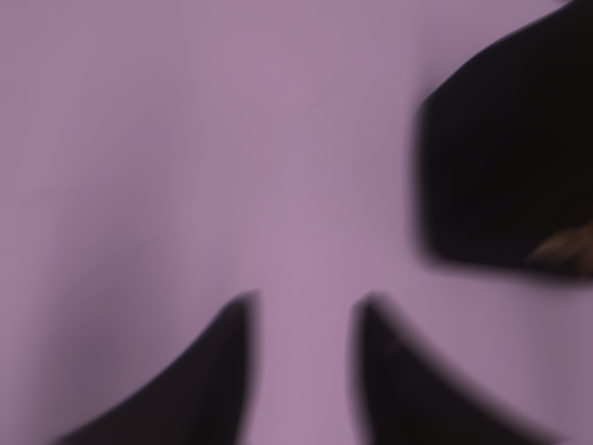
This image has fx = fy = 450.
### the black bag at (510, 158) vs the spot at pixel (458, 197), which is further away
spot at pixel (458, 197)

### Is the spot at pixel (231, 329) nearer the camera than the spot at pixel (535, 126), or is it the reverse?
spot at pixel (231, 329)

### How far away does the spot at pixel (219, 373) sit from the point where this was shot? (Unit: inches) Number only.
3.2

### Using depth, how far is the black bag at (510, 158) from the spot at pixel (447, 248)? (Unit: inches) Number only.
3.2

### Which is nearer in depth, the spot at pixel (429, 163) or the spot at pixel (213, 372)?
spot at pixel (213, 372)

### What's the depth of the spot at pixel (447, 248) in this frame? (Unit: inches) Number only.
12.4

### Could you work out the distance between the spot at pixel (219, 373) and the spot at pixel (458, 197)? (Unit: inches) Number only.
9.9

